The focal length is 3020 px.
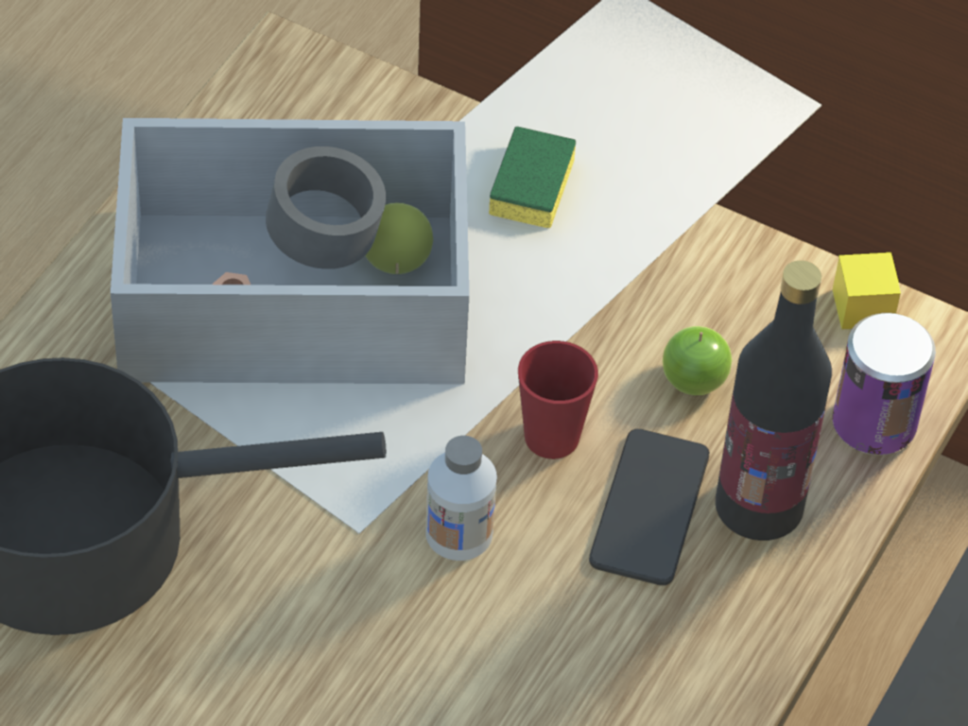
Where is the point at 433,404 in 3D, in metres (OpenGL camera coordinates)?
(-0.044, -0.036, -2.614)

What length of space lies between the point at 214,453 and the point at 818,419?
0.486m

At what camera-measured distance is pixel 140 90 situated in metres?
3.695

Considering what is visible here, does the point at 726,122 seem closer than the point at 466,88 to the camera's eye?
Yes

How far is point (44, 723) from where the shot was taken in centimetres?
240.1

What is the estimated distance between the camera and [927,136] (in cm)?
305.1

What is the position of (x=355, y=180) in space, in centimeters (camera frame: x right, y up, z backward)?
(-11.2, 16.0, -264.3)

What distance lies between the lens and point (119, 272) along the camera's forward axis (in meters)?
2.536

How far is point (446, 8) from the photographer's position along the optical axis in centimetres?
328.6

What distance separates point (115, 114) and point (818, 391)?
4.895ft

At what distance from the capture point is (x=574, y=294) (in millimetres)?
2697

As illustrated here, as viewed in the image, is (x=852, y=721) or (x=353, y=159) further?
(x=852, y=721)

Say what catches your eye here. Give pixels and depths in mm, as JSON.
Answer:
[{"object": "can", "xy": [883, 384], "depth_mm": 2520}]

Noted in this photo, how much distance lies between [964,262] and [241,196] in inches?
33.20

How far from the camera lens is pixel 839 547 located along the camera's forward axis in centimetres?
253.7

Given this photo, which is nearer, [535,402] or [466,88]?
[535,402]

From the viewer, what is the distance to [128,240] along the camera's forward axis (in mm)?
2581

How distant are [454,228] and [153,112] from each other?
1.127m
